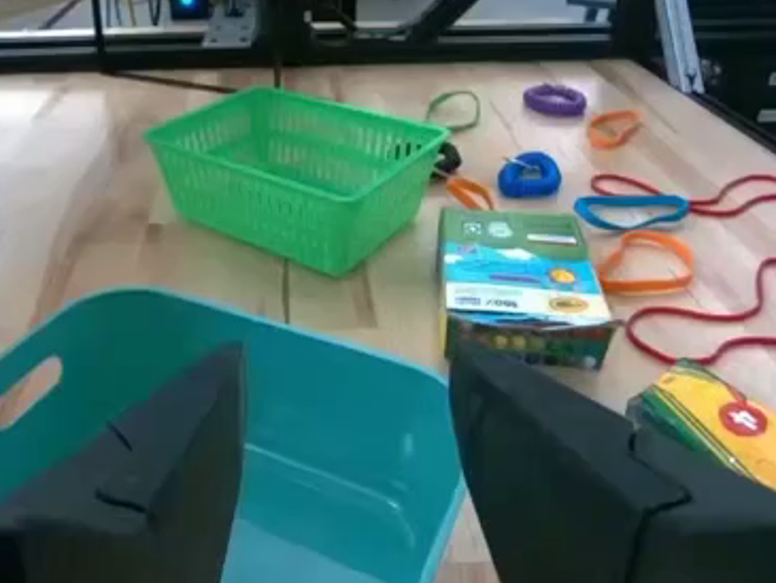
Along the gripper's pointing direction, the green basket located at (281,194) lies ahead of the fingertips by 0.241 meters.
To center on the green basket, the arm must translate left.
